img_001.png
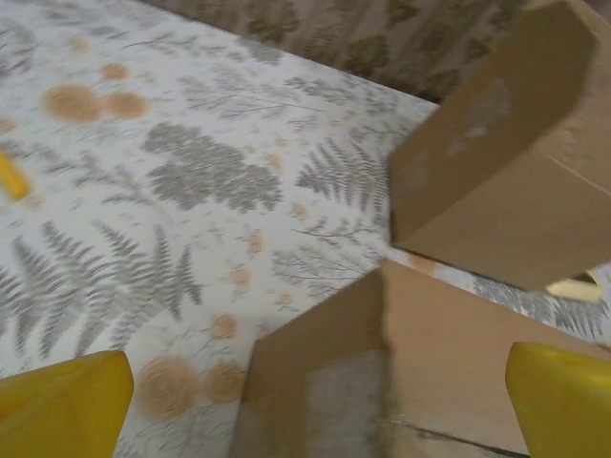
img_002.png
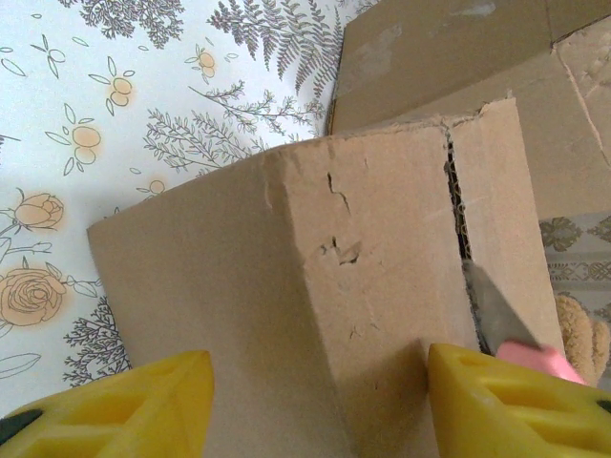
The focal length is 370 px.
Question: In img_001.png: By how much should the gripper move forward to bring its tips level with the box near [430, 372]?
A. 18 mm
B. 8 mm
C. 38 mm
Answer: C.

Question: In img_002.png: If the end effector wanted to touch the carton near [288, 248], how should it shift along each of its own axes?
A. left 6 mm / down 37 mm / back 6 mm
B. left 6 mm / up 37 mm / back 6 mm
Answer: B.

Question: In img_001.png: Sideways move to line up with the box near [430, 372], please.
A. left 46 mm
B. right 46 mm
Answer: B.

